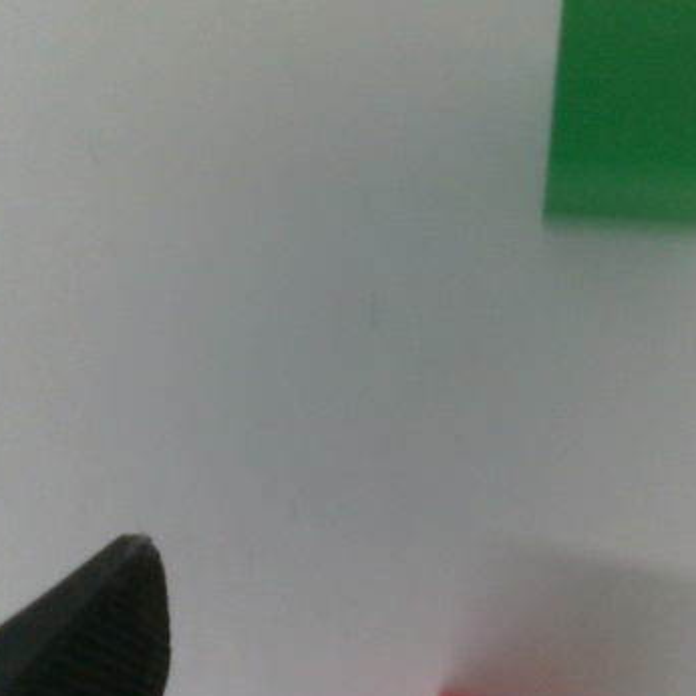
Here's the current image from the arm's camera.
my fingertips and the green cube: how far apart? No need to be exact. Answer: 0.16 meters.
